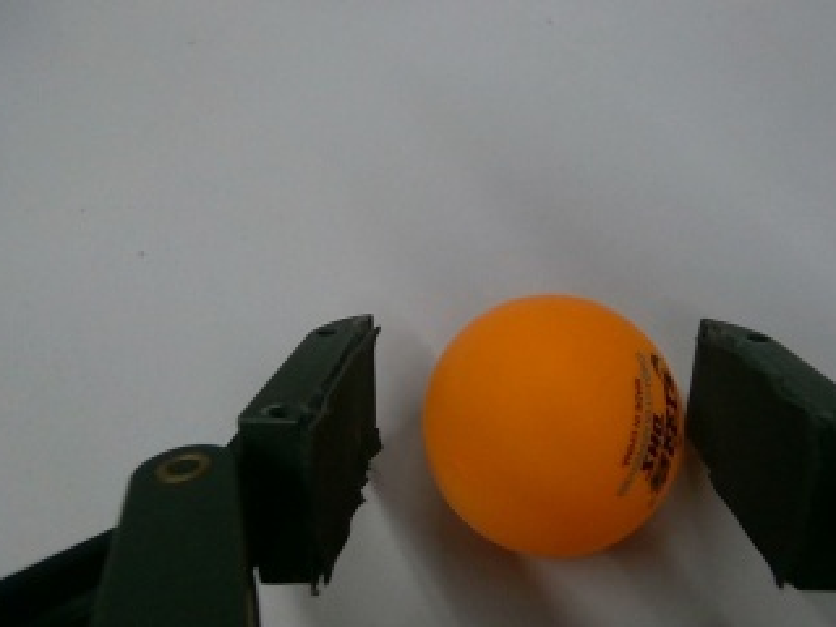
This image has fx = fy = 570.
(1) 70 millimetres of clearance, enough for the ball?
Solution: Yes.
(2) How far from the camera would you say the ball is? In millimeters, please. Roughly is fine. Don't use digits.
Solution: Seventy-four millimetres.
